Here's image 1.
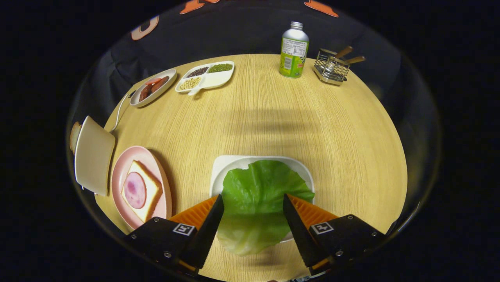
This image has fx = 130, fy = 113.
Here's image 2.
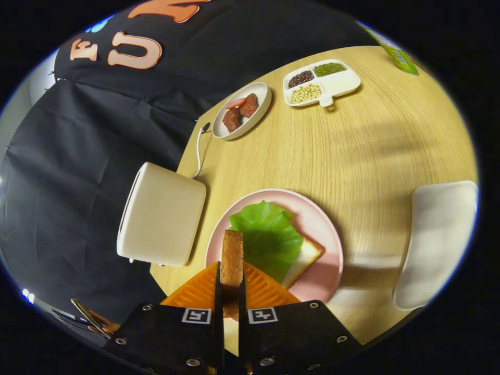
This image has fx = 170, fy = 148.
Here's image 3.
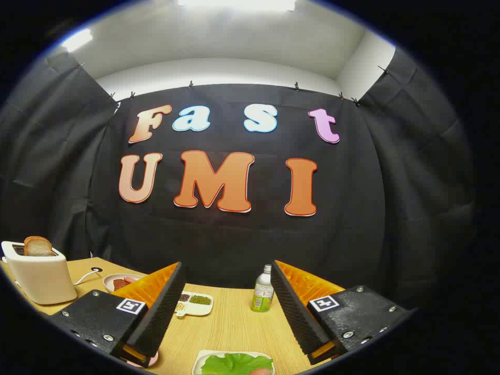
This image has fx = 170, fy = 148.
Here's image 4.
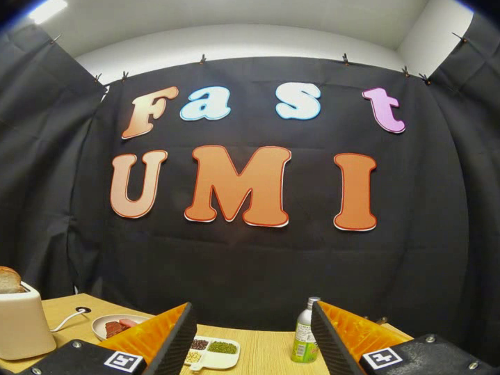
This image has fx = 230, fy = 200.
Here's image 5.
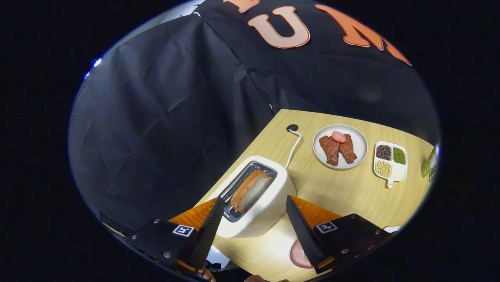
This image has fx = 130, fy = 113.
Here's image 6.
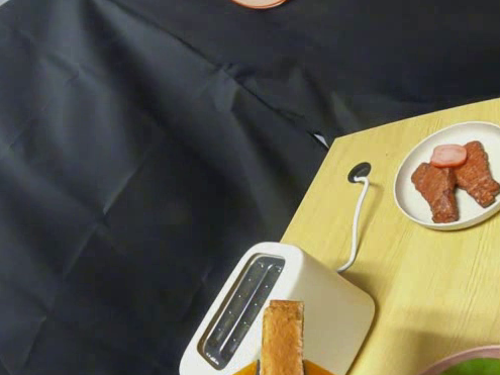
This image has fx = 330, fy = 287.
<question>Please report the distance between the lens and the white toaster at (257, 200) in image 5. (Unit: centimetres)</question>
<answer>21.6 cm</answer>
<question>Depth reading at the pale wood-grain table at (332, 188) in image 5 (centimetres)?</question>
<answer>30.8 cm</answer>
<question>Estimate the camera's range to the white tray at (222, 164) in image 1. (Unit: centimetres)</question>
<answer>18.1 cm</answer>
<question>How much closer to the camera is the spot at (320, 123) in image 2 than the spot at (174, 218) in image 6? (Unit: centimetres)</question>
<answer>72.5 cm</answer>
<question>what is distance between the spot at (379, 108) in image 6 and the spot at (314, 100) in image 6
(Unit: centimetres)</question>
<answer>21.4 cm</answer>
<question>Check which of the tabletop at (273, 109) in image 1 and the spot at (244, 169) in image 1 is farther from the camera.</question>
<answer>the tabletop at (273, 109) in image 1</answer>
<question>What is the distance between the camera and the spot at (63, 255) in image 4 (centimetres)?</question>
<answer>82.1 cm</answer>
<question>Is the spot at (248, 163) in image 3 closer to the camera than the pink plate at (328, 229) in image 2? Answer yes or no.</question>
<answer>no</answer>
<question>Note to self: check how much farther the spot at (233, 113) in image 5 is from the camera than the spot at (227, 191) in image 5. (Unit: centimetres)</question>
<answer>64.1 cm</answer>
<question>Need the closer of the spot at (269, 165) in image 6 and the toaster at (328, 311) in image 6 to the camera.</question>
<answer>the toaster at (328, 311) in image 6</answer>
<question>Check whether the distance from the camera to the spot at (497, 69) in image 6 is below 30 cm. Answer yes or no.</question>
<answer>no</answer>
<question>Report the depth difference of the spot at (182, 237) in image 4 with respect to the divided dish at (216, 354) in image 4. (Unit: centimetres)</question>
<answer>44.0 cm</answer>
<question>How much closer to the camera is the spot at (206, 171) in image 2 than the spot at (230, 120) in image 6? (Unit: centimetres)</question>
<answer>59.9 cm</answer>
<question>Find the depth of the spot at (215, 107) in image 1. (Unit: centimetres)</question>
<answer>24.4 cm</answer>
